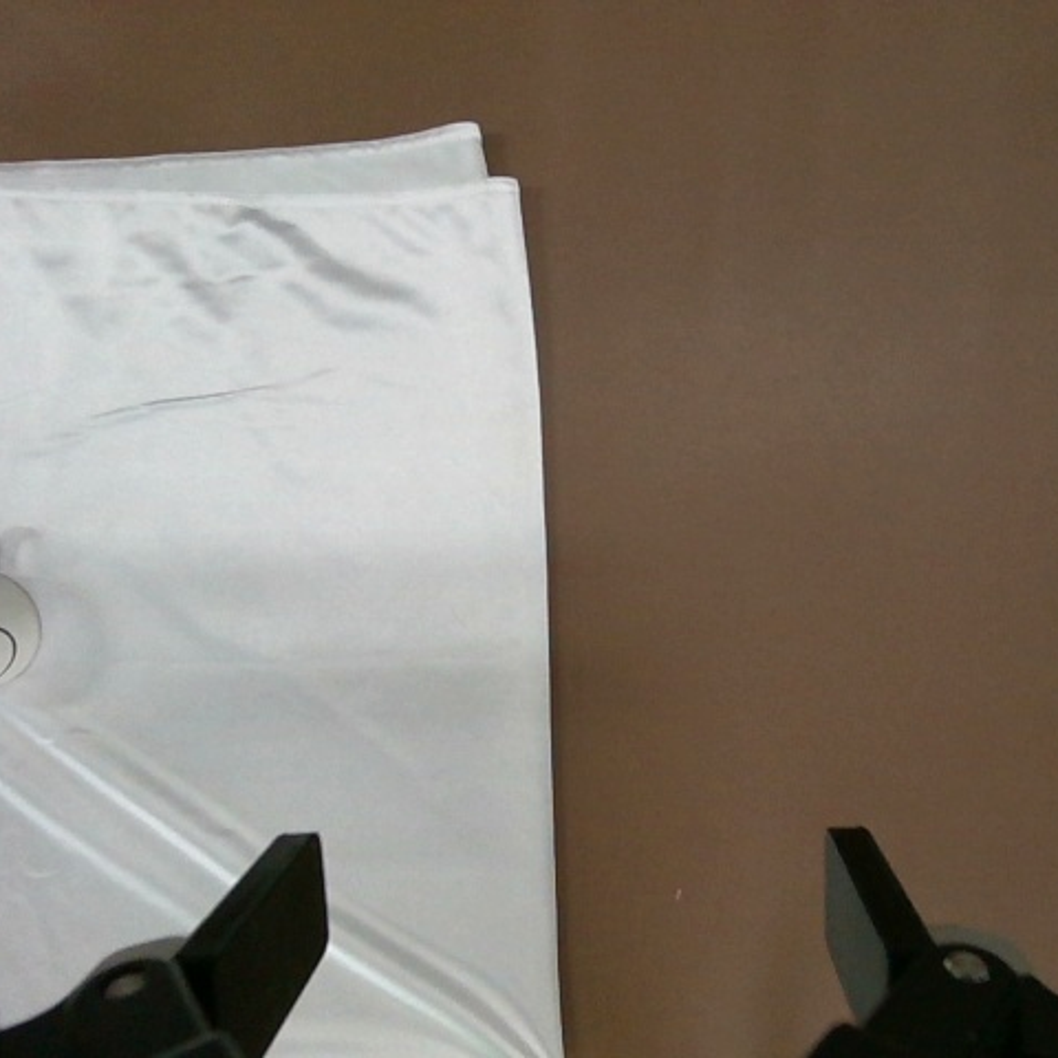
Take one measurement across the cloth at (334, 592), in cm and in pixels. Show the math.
True size ≈ 38.1 cm
Edge pixels: (34, 595), (545, 590)
Size in pixels = √((545 − 34)² + (595 − 590)²) = 511 px
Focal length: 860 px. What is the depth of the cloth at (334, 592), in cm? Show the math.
Depth = focal length × true size ÷ size in pixels = 860 × 38.1 ÷ 511 = 64.1 cm
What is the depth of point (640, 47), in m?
0.584
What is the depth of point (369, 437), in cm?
61.4
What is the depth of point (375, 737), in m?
0.637
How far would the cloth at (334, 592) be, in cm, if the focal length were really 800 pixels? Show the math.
Depth = focal length × true size ÷ size in pixels = 800 × 38.1 ÷ 511 = 59.6 cm
